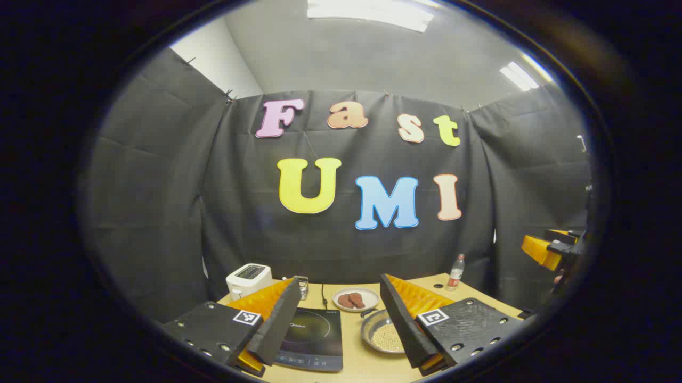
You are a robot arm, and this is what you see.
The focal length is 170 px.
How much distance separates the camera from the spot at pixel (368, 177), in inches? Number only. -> 36.3
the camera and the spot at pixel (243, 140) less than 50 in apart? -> Yes
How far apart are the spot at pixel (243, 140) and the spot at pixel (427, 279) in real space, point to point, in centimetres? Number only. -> 150.9
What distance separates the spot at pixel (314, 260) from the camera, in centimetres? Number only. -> 88.1
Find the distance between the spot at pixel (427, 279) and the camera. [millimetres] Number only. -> 827
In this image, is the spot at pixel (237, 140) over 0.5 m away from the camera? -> Yes
